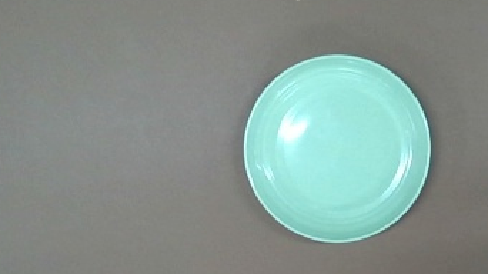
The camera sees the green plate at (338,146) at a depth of 24in.
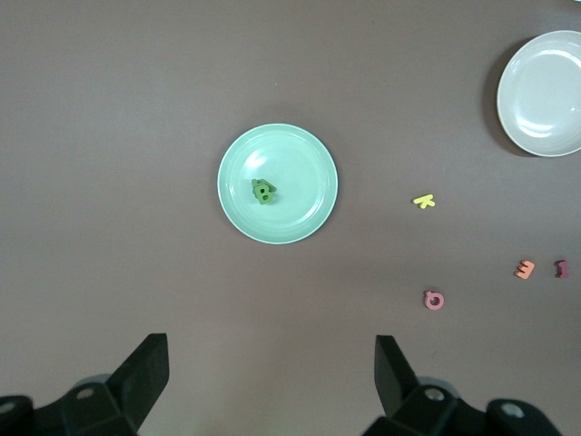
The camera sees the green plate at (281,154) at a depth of 24in.
